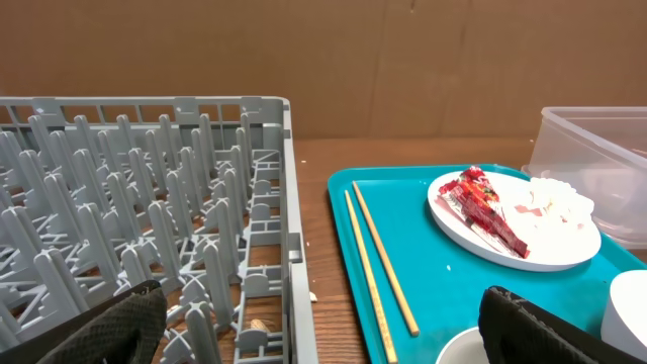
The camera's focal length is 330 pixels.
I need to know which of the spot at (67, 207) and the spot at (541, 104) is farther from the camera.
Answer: The spot at (541, 104)
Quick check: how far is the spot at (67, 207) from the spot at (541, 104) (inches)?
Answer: 30.0 in
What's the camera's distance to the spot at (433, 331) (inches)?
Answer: 10.7 in
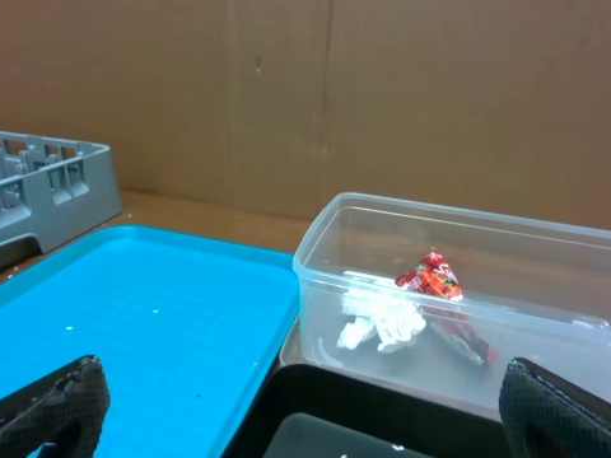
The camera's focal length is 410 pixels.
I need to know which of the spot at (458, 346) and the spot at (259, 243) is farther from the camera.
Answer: The spot at (259, 243)
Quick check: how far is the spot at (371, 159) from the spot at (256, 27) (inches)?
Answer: 9.5 in
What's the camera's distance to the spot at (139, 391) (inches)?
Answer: 12.7 in
